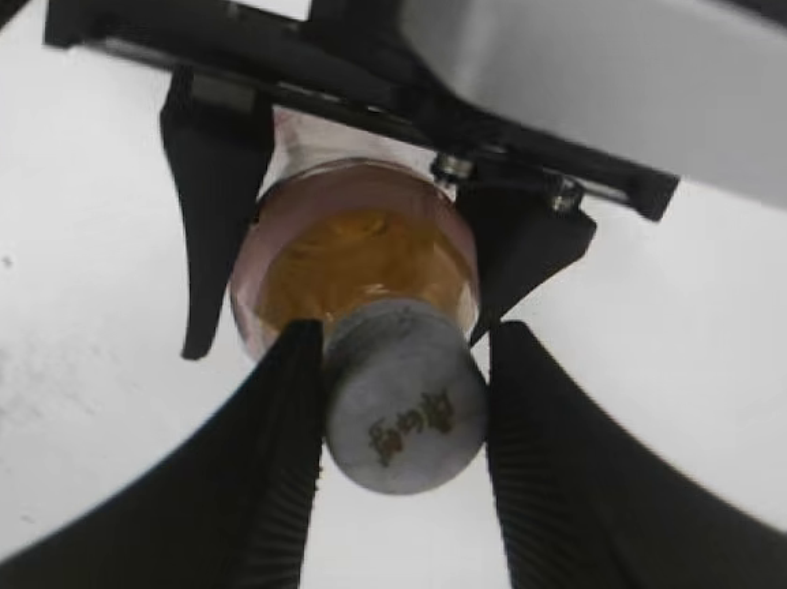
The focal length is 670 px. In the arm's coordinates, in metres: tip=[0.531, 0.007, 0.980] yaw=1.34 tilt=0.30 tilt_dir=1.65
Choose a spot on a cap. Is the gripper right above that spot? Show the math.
Cap: pixel (405, 400)
Where the gripper would land: (408, 377)
Offset right in the image ~ -0.004 m
Offset up in the image ~ 0.003 m
Image right, in the arm's axes = (cos(yaw), sin(yaw)) = (cos(1.34), sin(1.34)) = (0.229, 0.973)
Image up, in the arm's axes = (-sin(yaw), cos(yaw)) = (-0.973, 0.229)
Move = offset right * image right + offset up * image up = -0.004 * (0.229, 0.973) + 0.003 * (-0.973, 0.229) = (-0.004, -0.003) m
New position = tip + move = (0.531, 0.007) + (-0.004, -0.003) = (0.527, 0.004) m
Distance to move = sqrt((-0.004)**2 + (-0.003)**2) = 0.005 m
Lined up (within 0.02 m)? 0.005 < 0.02, so yes
